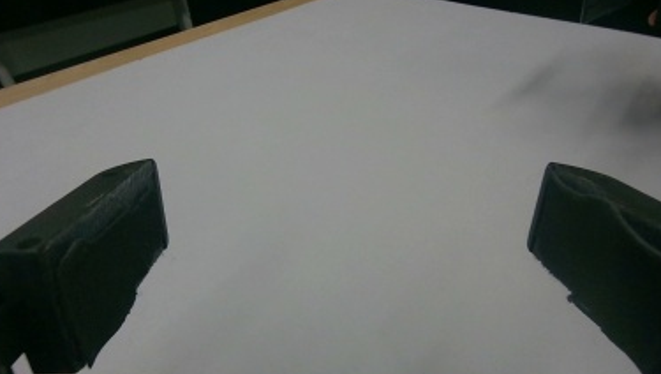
Tell me the distance from the viewpoint to the surface at x=314, y=288. Tell me briefly.
Approximately 197mm.
What's the depth to the surface at x=203, y=34? Tell me briefly.
Around 544mm.
How far is the surface at x=367, y=205 from where the picture was taken? Tell me briefly.
The surface at x=367, y=205 sits about 248mm away.
camera to the surface at x=96, y=25 distance pls
Tell me briefly.
1499mm, roughly.
Would you say the surface at x=485, y=367 is behind the surface at x=249, y=212, depth-wise, from the camera's view?
no
Taking depth into account, what's the distance between the surface at x=485, y=367 and the surface at x=96, y=25? Tell me briefly.
Looks like 1828mm.
I'd like the distance from the camera to the surface at x=614, y=297. Tell me briefly.
69mm, roughly.
